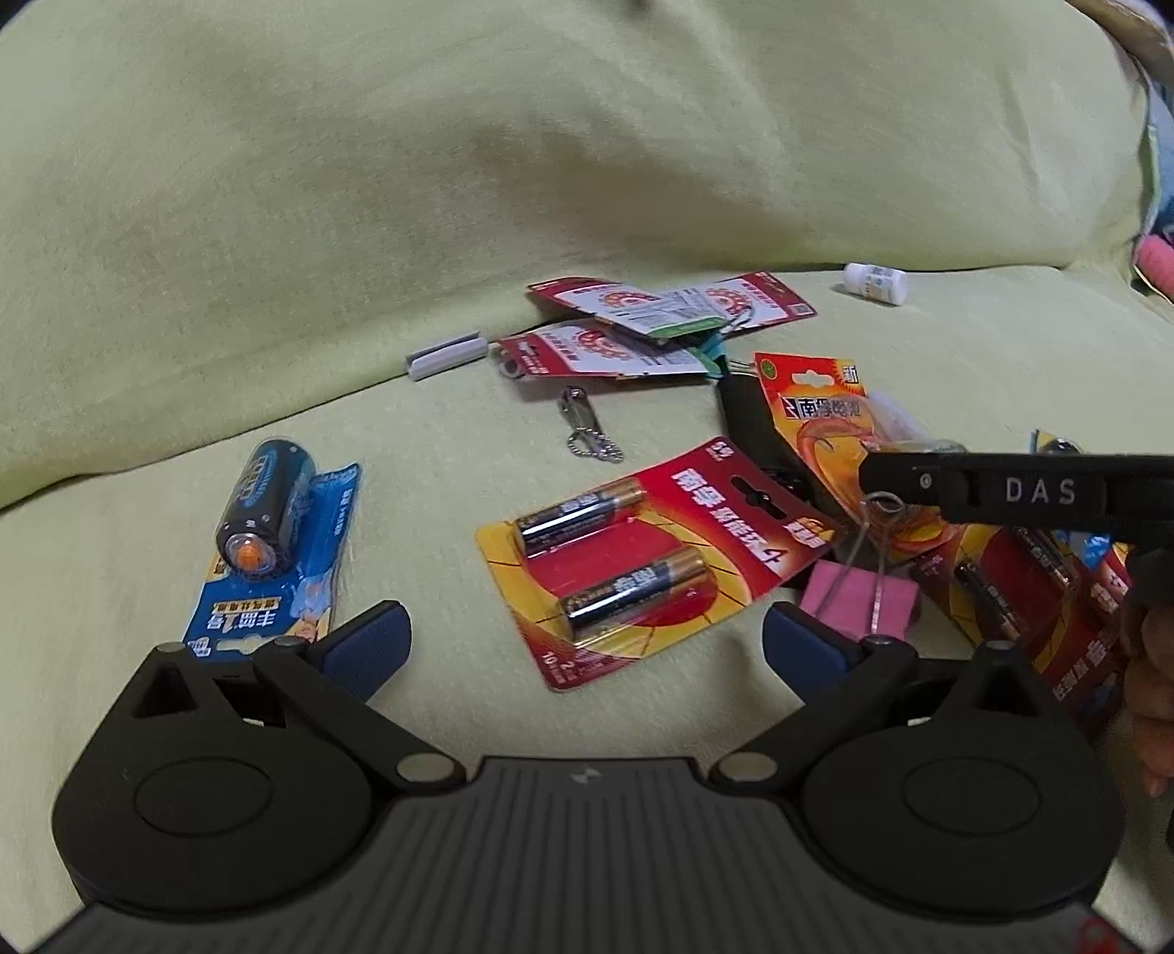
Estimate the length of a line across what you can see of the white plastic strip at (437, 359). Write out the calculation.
Physical size ~ 4.9 cm
Edge pixels: (406, 370), (487, 342)
Size in pixels = sqrt((487 - 406)**2 + (370 - 342)**2) = 86 px
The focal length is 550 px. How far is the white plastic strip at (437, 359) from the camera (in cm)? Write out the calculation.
Depth = focal length * physical size / size in pixels = 550 * 4.9 / 86 = 31.3 cm
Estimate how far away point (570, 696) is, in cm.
15.3
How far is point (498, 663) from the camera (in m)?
0.162
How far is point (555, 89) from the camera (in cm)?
24.7
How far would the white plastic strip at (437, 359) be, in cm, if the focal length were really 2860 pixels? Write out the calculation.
Depth = focal length * physical size / size in pixels = 2860 * 4.9 / 86 = 163.0 cm
